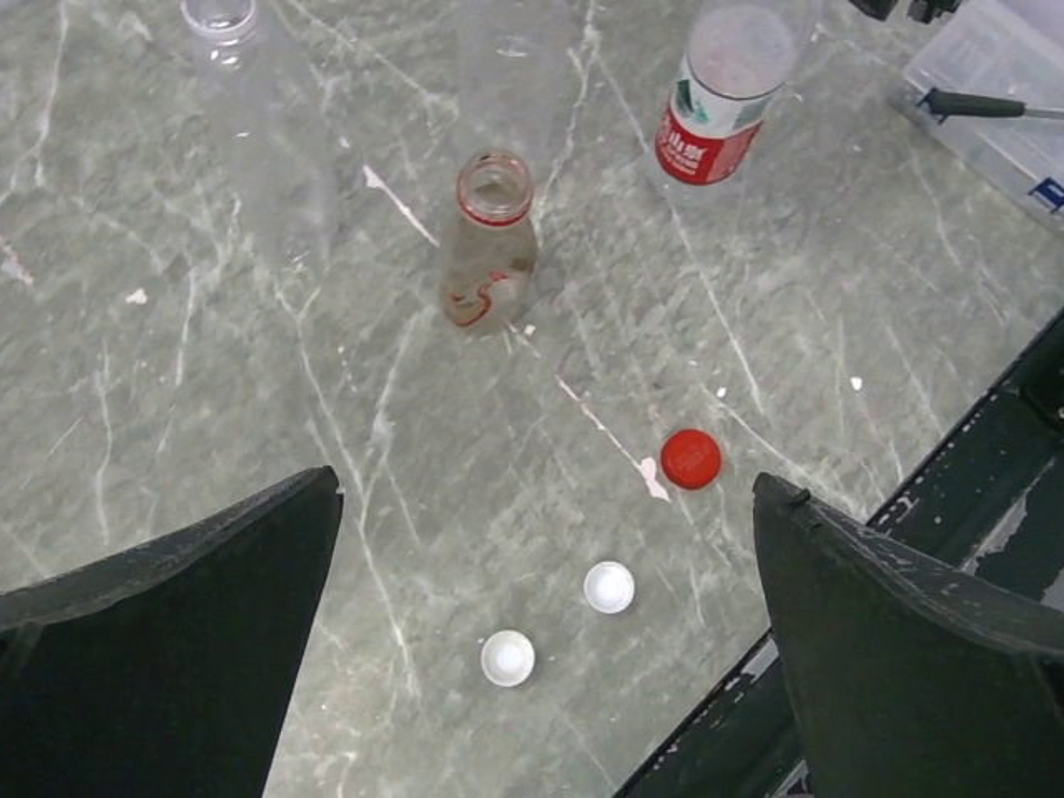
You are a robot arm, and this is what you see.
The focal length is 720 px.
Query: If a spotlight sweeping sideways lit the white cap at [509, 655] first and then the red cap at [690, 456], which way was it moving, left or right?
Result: right
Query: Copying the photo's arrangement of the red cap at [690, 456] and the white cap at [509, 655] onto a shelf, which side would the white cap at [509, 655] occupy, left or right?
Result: left
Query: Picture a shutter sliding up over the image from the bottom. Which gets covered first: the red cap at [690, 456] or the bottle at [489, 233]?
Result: the red cap
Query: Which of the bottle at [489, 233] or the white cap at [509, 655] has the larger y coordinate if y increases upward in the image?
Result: the bottle
